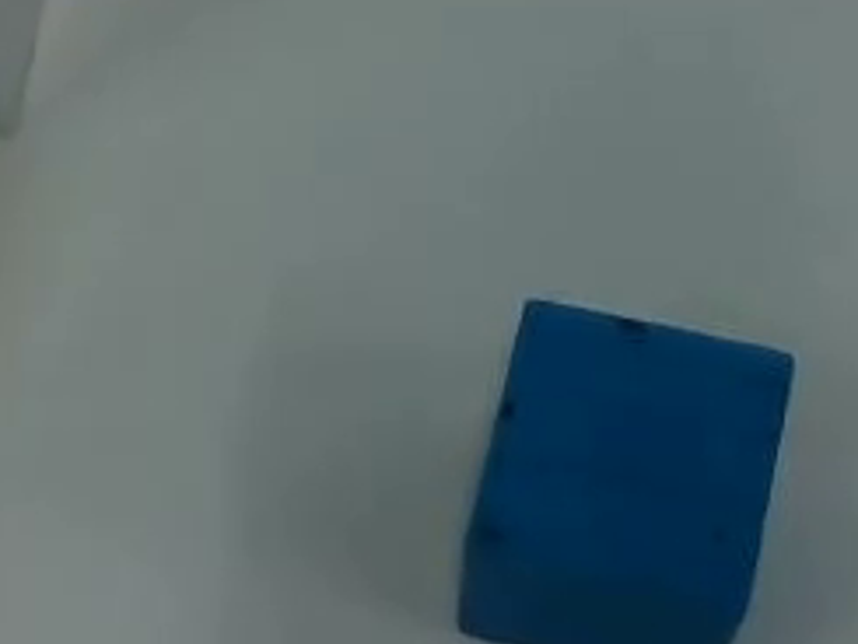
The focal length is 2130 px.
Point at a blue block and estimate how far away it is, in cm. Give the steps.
Location: (625, 484)
Opposite edges: (483, 463), (764, 524)
Apparent size = sqrt((764 - 483)**2 + (524 - 463)**2) = 288 px
True size ~ 5.0 cm
Depth = focal length * true size / apparent size = 2130 * 5.0 / 288 = 37.0 cm
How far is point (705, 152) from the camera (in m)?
0.459
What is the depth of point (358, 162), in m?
0.455
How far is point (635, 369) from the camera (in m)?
0.379
